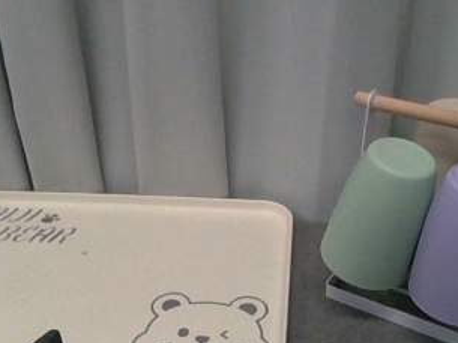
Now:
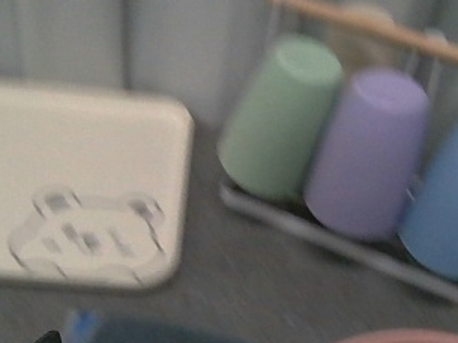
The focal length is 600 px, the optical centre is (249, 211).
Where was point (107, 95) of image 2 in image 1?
[212, 201]
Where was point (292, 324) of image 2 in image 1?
out of view
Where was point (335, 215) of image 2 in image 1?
[441, 307]
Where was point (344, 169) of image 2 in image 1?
[446, 260]
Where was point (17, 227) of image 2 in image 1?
[135, 330]
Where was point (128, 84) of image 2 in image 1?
[232, 191]
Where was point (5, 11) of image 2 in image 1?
[122, 134]
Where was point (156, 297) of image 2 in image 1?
out of view
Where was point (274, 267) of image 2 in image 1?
out of view
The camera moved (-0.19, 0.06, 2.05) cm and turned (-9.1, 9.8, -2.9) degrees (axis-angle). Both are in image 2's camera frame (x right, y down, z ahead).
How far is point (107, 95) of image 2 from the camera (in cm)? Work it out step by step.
Match in image 1: (212, 201)
Lens distortion: small
Without the rotation = (212, 201) rotated by (9.1, -9.8, 2.9) degrees = (108, 98)
Disparity in y = 98 − 95 = 3 px, too small to triangulate
Estimated depth ≈ 64.6 cm
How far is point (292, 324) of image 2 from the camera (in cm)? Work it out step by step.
Match in image 1: out of view, so can't triangulate
Estimated depth ≈ 44.6 cm
